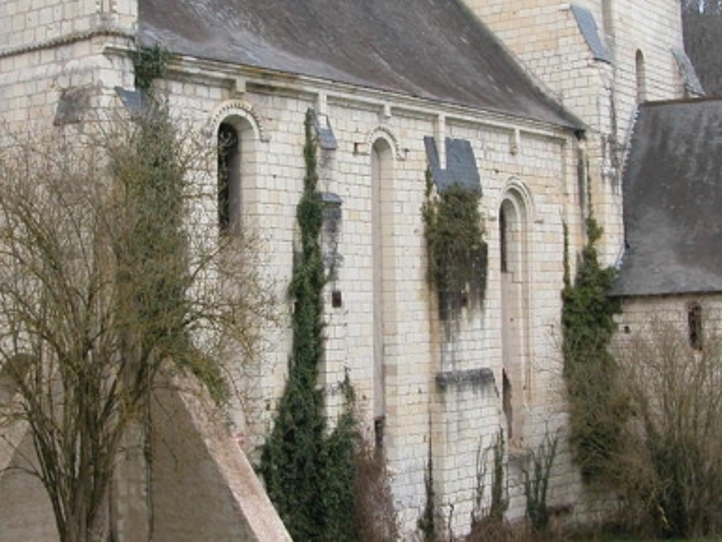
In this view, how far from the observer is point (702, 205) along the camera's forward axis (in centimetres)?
2664

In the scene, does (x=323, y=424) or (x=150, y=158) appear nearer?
(x=150, y=158)

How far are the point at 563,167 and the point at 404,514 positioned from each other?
7.85 meters

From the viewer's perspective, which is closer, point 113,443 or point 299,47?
point 113,443

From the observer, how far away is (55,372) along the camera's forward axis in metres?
16.6

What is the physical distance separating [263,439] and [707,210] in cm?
1125

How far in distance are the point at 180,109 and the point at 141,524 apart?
17.3 ft

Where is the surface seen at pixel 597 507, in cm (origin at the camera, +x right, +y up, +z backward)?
(416, -416, -2523)

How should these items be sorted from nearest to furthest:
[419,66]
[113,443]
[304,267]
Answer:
[113,443] < [304,267] < [419,66]

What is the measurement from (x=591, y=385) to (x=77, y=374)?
11636mm

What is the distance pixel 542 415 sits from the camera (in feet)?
82.1

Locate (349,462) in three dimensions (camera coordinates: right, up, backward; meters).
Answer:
(-0.16, -2.70, -20.06)

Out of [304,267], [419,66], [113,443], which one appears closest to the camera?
[113,443]

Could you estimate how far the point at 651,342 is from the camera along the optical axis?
25.0 m

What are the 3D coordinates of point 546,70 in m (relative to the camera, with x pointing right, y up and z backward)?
(3.55, 3.84, -27.08)

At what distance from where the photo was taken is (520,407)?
81.2ft

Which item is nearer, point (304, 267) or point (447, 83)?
point (304, 267)

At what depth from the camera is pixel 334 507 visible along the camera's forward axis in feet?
64.6

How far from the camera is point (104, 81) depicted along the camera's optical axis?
675 inches

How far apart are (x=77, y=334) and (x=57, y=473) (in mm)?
1688

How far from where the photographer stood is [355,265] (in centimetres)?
2076

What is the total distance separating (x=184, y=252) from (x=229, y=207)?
322 cm
